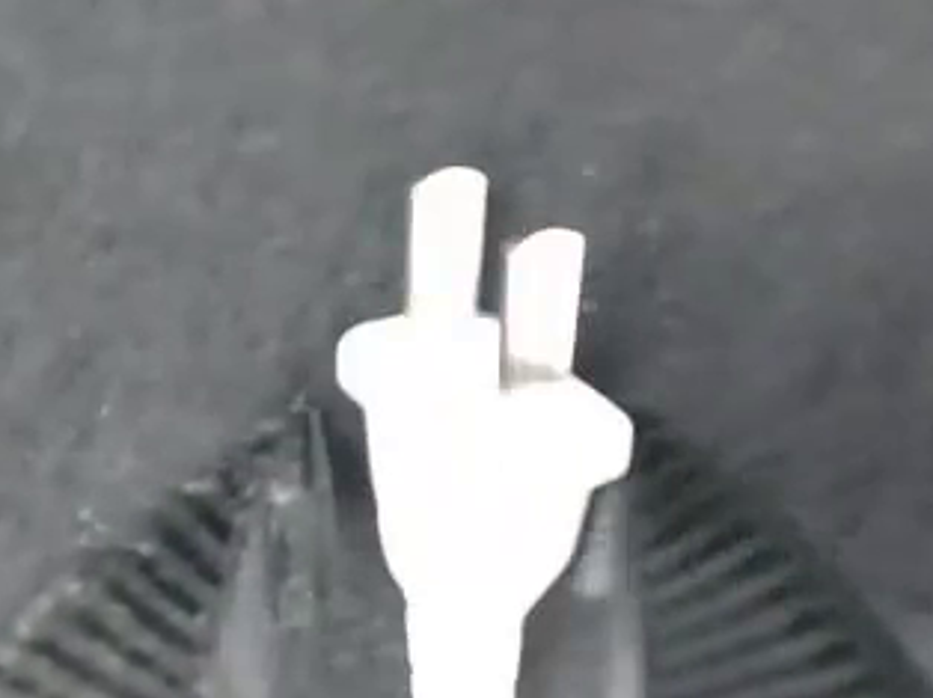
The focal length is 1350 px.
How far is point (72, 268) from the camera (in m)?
0.112
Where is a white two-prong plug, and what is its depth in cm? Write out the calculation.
Position in the image: (494, 444)
Endpoints: (375, 486), (630, 429)
Size in pixels = √((630 − 375)² + (486 − 429)²) = 261 px
Physical size ≈ 2.2 cm
Distance = focal length × physical size / size in pixels = 1350 × 2.2 / 261 = 11.4 cm
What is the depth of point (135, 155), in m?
0.108
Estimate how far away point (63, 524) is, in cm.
12.1
